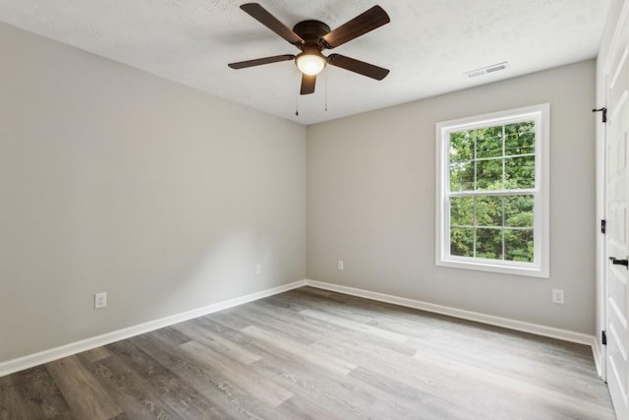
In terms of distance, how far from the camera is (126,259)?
9.57ft

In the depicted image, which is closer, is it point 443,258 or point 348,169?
point 443,258

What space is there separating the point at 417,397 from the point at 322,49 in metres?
2.40

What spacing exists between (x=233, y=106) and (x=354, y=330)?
2914 mm

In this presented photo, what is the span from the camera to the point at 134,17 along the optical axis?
219 centimetres

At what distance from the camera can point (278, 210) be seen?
4.47m

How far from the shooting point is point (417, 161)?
377 cm

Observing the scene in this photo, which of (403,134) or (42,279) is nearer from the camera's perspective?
(42,279)

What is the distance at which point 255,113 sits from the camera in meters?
4.12

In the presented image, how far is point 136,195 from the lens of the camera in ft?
9.81

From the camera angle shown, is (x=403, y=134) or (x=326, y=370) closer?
(x=326, y=370)

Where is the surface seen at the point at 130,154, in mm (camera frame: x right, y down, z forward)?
(-1726, -516, 2941)

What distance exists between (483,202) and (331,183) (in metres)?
2.00

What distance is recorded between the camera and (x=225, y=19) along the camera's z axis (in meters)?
2.20

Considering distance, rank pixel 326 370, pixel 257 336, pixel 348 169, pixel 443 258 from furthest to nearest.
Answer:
1. pixel 348 169
2. pixel 443 258
3. pixel 257 336
4. pixel 326 370

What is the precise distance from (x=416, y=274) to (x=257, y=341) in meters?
2.02

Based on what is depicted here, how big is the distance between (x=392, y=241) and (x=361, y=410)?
2.37m

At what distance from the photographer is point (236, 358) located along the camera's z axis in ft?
8.23

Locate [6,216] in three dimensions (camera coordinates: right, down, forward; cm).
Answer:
(-223, 5, 228)

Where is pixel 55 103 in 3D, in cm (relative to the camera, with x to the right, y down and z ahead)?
(-206, -85, 250)

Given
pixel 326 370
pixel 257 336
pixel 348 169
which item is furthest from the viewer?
pixel 348 169

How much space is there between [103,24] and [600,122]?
380 centimetres

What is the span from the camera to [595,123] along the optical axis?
271 centimetres
